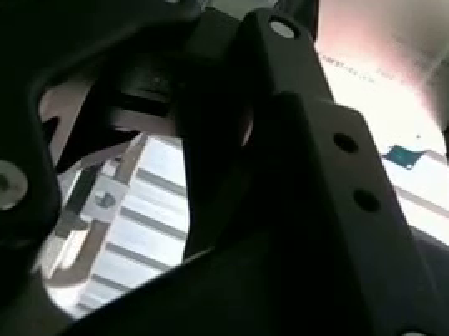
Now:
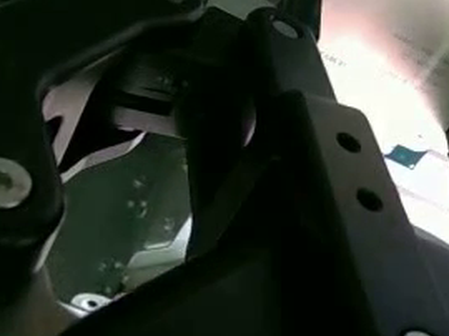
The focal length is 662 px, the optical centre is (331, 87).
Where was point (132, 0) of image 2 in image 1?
on the gripper
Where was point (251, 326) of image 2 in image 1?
on the gripper
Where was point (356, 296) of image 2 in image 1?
on the gripper
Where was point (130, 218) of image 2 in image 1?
hidden
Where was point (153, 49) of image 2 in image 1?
on the gripper
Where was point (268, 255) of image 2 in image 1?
on the gripper
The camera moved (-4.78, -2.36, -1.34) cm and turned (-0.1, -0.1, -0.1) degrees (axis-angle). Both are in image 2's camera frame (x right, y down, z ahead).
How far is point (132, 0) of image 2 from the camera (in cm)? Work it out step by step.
Match in image 1: it moves with the camera, so can't triangulate
Estimated depth ~ 10.6 cm
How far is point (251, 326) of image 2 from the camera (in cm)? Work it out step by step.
Match in image 1: it moves with the camera, so can't triangulate
Estimated depth ~ 6.9 cm
